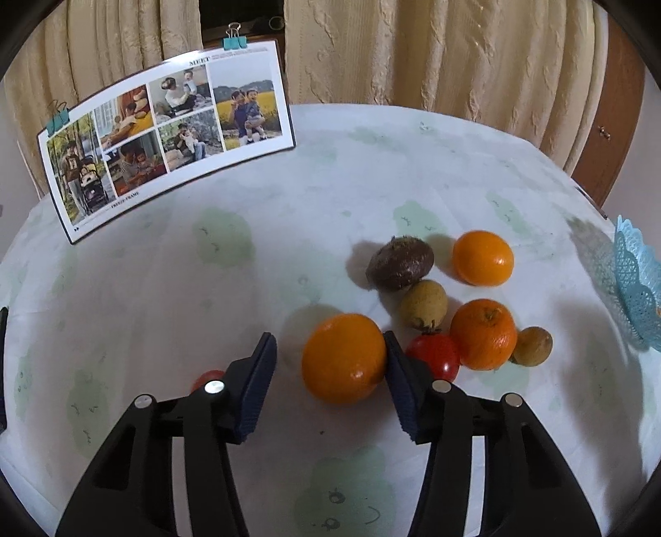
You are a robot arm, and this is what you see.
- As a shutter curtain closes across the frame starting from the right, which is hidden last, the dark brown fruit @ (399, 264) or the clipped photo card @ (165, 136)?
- The clipped photo card
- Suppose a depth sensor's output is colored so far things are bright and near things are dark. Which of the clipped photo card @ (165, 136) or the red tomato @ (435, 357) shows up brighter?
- The clipped photo card
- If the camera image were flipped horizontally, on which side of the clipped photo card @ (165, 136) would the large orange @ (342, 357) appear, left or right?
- Left
